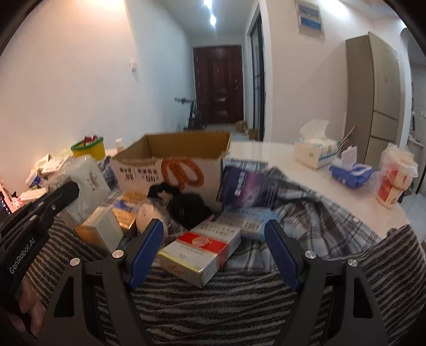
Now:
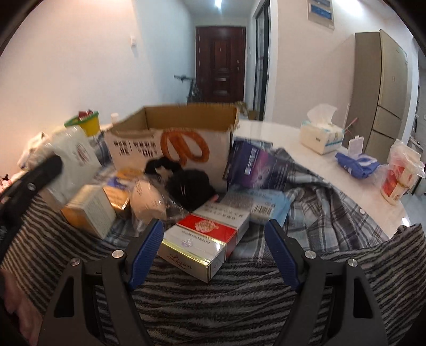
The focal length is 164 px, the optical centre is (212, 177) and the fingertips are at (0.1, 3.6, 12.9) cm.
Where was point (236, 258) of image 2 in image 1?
[229, 269]
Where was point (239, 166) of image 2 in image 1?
[230, 188]
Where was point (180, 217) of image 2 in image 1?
[179, 234]
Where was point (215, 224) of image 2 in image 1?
[209, 239]
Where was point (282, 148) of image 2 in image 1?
[275, 167]
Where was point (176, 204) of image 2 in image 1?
[176, 223]
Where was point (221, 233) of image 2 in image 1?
[213, 246]
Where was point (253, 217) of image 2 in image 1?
[244, 233]
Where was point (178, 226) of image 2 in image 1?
[177, 241]
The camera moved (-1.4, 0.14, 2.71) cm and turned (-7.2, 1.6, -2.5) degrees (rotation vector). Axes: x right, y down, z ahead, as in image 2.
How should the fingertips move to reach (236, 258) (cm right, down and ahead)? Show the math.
Same point in image 1: (229, 269)
Lens distortion: significant, but it mostly cancels in the depth
With the camera's turn undone = (229, 269) rotated by (7.2, -1.6, 2.5) degrees = (220, 244)
Shift in x = 220 − 236 = -16 px
Pixels from centre = 220 − 212 = 8 px
Depth = (focal length × move right − pixels from centre × move ahead) / shift = (164 × (-1.4) − 8 × 2.71) / (-16) = (-229.6 − 21.68) / (-16) = -251.28 / (-16) = 15.7 cm
Right of the camera ≈ 2.6 cm
Down from the camera ≈ 8.5 cm
From the fingertips = (right, down, depth) − fingertips = (2.6, 8.5, 15.7) − (0.1, 3.6, 12.9) = (2.5, 4.9, 2.8) cm
Would closing now pinch that exact spot? no
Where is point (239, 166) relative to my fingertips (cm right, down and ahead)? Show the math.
Same point in image 1: (230, 188)
Lens distortion: small
With the camera's turn undone = (230, 188) rotated by (7.2, -1.6, 2.5) degrees = (225, 168)
Shift in x = 225 − 239 = -14 px
Pixels from centre = 225 − 212 = 13 px
Depth = (focal length × move right − pixels from centre × move ahead) / shift = (164 × (-1.4) − 13 × 2.71) / (-14) = (-229.6 − 35.23) / (-14) = -264.83 / (-14) = 18.9 cm
Right of the camera ≈ 3.2 cm
Down from the camera ≈ -1.4 cm
From the fingertips = (right, down, depth) − fingertips = (3.2, -1.4, 18.9) − (0.1, 3.6, 12.9) = (3.1, -5.0, 6.0) cm
Would closing now pinch that exact spot? no
